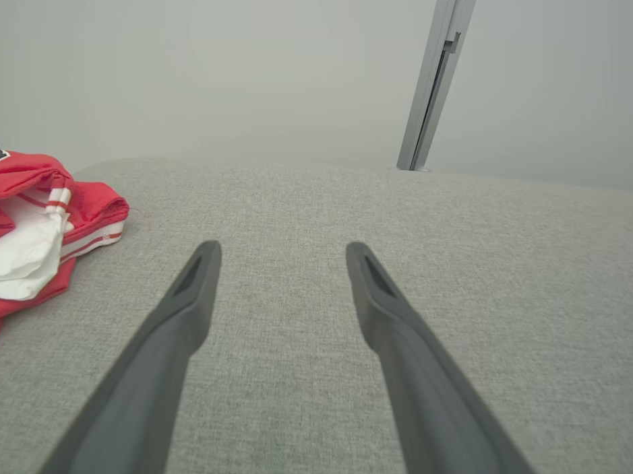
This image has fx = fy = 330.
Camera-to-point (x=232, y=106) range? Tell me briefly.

Maybe 0.655 meters.

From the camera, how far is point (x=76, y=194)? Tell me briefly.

0.240 meters from the camera.

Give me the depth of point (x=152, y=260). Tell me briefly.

Roughly 0.242 meters from the viewpoint.

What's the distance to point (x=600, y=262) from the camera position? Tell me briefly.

Roughly 0.274 meters from the viewpoint.

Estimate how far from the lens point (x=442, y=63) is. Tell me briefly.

0.621 meters or so.

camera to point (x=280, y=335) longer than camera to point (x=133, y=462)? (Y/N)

Y

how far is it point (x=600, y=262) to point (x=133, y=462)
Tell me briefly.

About 0.342 meters, straight-line.

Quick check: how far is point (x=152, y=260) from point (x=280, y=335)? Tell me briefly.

My estimate is 0.119 meters.

